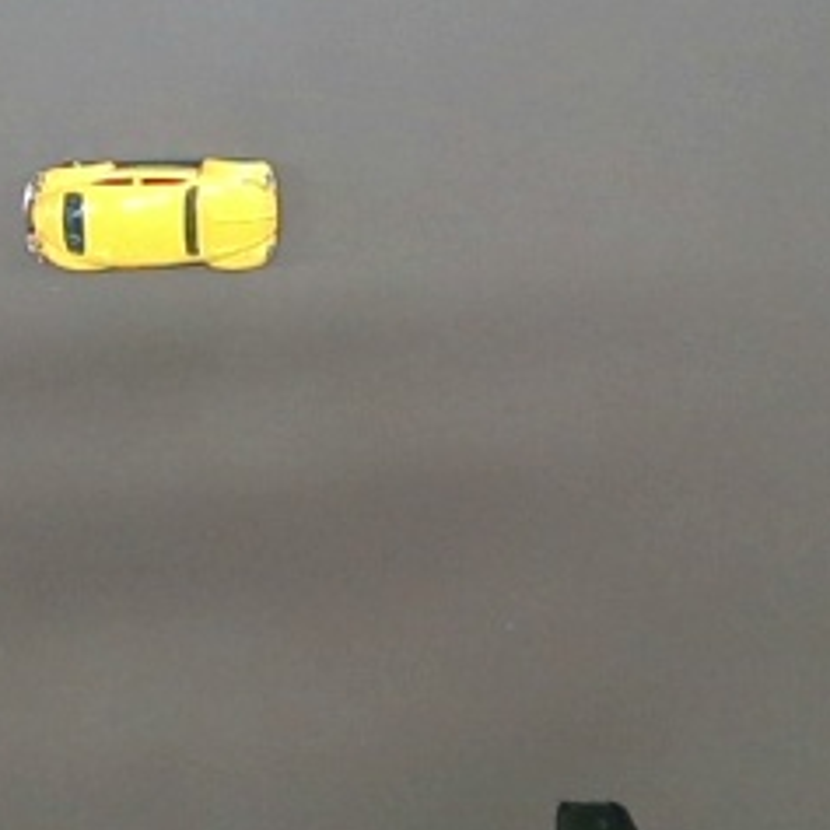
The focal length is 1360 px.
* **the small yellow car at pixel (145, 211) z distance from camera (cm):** 57.3
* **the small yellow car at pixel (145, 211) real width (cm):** 4.5
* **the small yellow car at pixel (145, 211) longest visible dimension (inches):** 4.3
